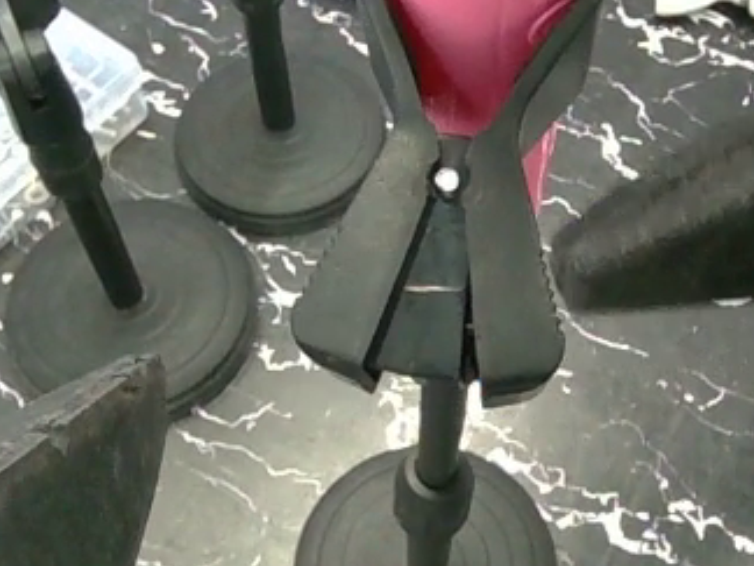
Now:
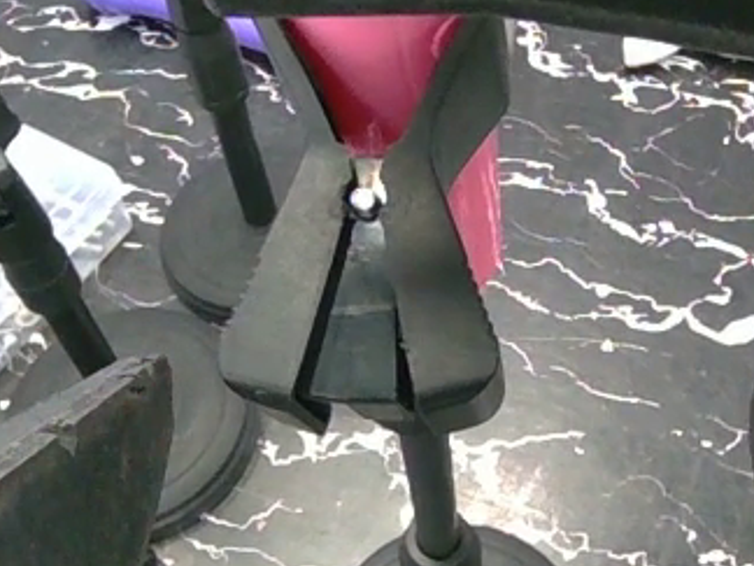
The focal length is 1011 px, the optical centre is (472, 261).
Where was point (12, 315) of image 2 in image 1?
[22, 191]
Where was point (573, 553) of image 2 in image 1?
[549, 487]
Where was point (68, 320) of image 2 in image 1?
[86, 207]
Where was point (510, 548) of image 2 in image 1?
[491, 476]
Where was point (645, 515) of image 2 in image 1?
[622, 459]
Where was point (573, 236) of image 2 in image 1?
[584, 179]
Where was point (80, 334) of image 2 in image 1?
[95, 222]
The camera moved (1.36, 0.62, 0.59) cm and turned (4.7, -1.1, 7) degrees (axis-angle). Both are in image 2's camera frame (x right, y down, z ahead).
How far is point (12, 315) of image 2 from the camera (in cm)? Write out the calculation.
Match in image 1: (22, 191)
Lens distortion: small
Without the rotation = (22, 191) rotated by (-4.7, 1.1, -7) degrees = (45, 328)
Parallax in x = 45 - 12 = 33 px
Pixels from centre = 45 - 472 = -427 px
Depth = (focal length · move right - pixels from centre · move ahead) / parallax = (1011 · 1.36 - (-427) · 0.59) / 33 = (1374.96 - (-251.93)) / 33 = 1626.89 / 33 = 49.3 cm
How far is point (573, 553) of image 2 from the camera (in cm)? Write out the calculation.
Match in image 1: (549, 487)
Lens distortion: small
Without the rotation = (549, 487) rotated by (-4.7, 1.1, -7) degrees = (603, 564)
Parallax in x = 603 - 573 = 30 px
Pixels from centre = 603 - 472 = 131 px
Depth = (focal length · move right - pixels from centre · move ahead) / parallax = (1011 · 1.36 - 131 · 0.59) / 30 = (1374.96 - 77.29) / 30 = 1297.67 / 30 = 43.3 cm
